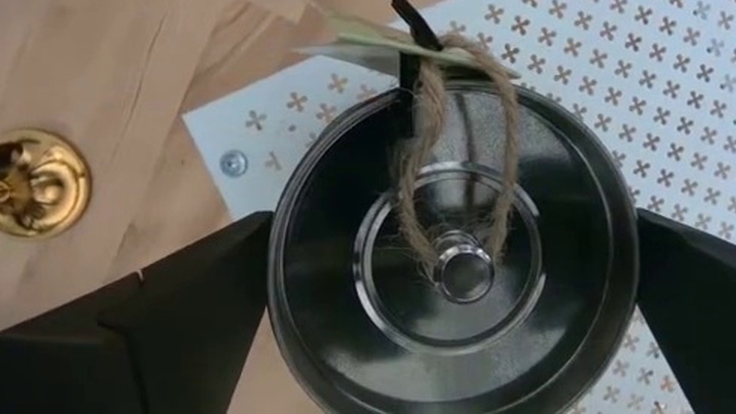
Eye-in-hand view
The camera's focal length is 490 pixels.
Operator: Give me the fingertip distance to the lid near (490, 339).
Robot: Close to 1.0 inches.
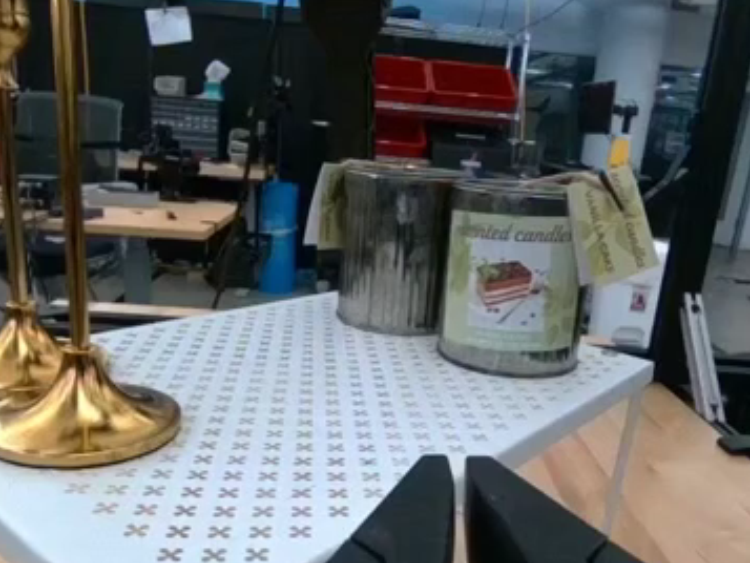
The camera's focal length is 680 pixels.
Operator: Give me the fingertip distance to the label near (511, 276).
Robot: Close to 9.0 inches.
